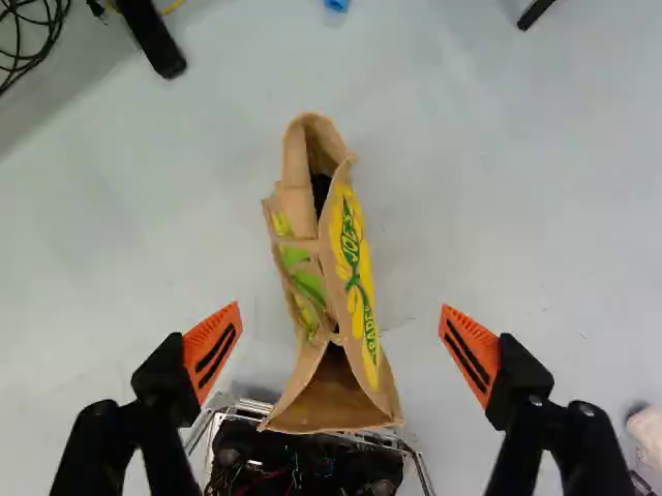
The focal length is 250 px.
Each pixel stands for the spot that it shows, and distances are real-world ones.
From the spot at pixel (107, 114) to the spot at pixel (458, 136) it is 85 centimeters.
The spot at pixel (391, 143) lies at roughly 60 centimeters from the camera.
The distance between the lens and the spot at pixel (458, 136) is 61 centimeters.
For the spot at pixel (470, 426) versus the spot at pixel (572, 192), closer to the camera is the spot at pixel (572, 192).
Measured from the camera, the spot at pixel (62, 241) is 63 centimeters away.
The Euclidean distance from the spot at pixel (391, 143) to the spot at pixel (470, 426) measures 84 centimeters.
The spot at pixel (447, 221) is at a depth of 64 centimeters.
